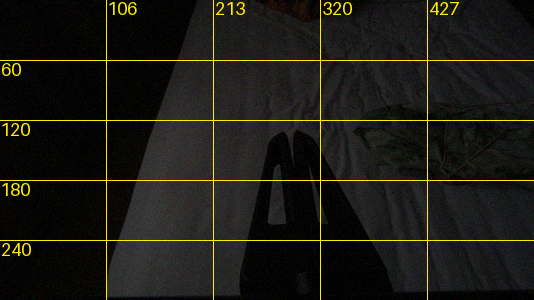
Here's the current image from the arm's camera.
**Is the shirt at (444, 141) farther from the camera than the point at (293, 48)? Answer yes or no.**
No

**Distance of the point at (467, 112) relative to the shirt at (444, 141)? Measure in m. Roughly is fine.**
0.16 metres

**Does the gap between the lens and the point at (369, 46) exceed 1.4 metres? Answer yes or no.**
No

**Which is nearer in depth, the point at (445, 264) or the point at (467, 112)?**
The point at (445, 264)

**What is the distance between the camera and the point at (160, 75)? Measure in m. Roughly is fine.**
1.68 metres

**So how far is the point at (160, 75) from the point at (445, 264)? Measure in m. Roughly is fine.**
1.68 metres

